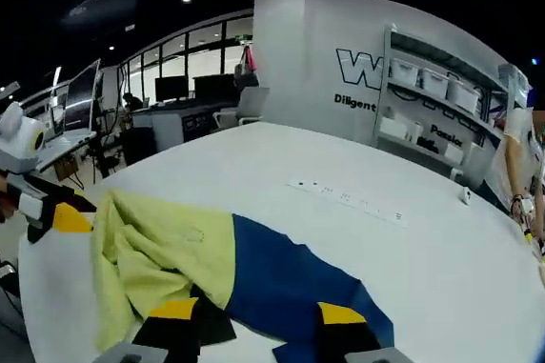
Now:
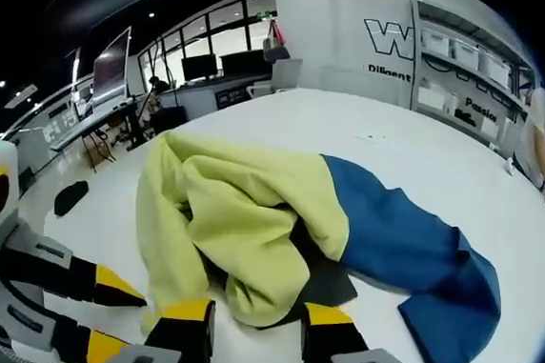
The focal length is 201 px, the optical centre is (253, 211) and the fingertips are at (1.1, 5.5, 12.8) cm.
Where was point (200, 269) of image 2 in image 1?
[128, 308]
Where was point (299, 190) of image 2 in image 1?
[192, 259]
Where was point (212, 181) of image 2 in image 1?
[132, 251]
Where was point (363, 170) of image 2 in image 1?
[269, 230]
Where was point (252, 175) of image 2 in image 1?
[157, 249]
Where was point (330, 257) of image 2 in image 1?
[217, 306]
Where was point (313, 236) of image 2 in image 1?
[204, 291]
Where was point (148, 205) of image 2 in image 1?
[94, 260]
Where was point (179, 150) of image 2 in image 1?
[120, 209]
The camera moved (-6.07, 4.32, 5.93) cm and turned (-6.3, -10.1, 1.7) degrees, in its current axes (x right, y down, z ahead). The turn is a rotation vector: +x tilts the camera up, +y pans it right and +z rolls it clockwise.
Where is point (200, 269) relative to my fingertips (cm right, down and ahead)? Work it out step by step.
In image 1: (128, 308)
Lens distortion: too large to triangulate
Depth ≈ 13.6 cm
Right of the camera ≈ -3.8 cm
Down from the camera ≈ 4.1 cm
From the fingertips = (right, down, depth) - fingertips = (-3.8, 4.1, 13.6) - (1.1, 5.5, 12.8) = (-4.9, -1.4, 0.8) cm
Would the fingertips close on that exact spot? maybe
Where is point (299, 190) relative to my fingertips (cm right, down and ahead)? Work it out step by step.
In image 1: (192, 259)
Lens distortion: too large to triangulate
Depth ≈ 13.9 cm
Right of the camera = (x - centre x) × depth / focal length = (299 - 253) × 13.9 / 201 = 3.2 cm
Down from the camera = (y - centre y) × depth / focal length = (190 - 211) × 13.9 / 201 = -1.5 cm
From the fingertips = (right, down, depth) - fingertips = (3.2, -1.5, 13.9) - (1.1, 5.5, 12.8) = (2.1, -7.0, 1.1) cm
Would the fingertips close on that exact spot? no
